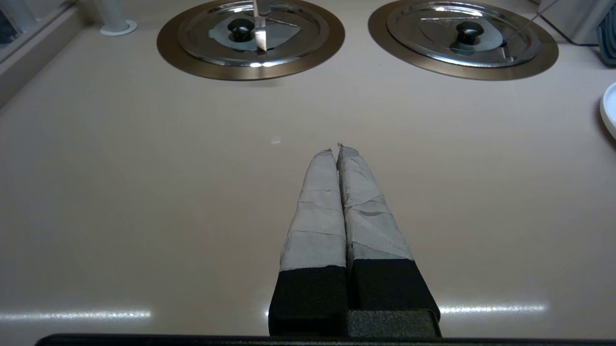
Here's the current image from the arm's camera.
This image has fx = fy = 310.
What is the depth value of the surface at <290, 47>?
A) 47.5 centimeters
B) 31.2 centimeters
A
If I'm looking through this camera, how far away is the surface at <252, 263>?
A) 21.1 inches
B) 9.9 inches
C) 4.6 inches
B
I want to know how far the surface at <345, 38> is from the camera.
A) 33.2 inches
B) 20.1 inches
B
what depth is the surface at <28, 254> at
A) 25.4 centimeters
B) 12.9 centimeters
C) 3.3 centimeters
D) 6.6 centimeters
A
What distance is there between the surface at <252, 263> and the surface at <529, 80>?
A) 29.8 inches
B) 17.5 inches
B
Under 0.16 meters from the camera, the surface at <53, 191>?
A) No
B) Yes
A
